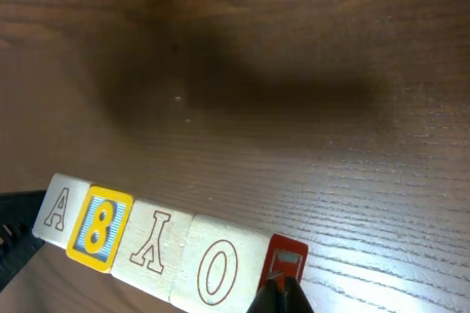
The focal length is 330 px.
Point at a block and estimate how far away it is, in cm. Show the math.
Pixel: (147, 258)
Opposite edges: (139, 288), (163, 206)
Span in the image = √((163 − 139)² + (288 − 206)²) = 85 px
True span ≈ 3.0 cm
Depth = focal length × true span / span in the image = 330 × 3.0 / 85 = 11.6 cm
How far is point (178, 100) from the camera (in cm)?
23.8
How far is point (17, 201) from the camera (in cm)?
15.3
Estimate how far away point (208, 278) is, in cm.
10.7
